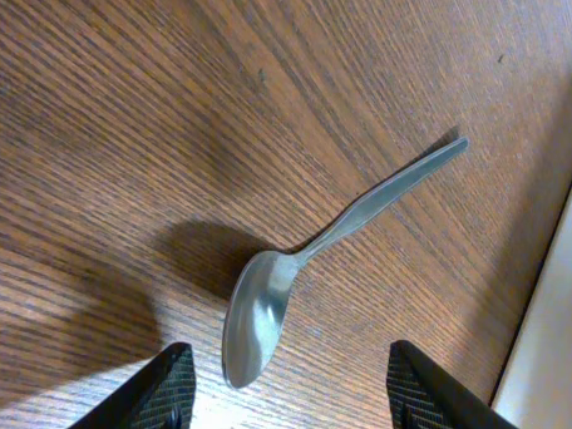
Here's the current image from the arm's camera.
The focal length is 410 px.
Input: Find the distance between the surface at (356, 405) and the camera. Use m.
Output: around 0.158 m
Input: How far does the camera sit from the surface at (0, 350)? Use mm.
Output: around 80 mm
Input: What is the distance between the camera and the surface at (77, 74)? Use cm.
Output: around 8.1 cm
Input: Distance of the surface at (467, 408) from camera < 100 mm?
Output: yes
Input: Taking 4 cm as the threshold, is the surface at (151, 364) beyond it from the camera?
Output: yes
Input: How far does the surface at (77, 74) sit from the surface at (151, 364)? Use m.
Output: around 0.059 m
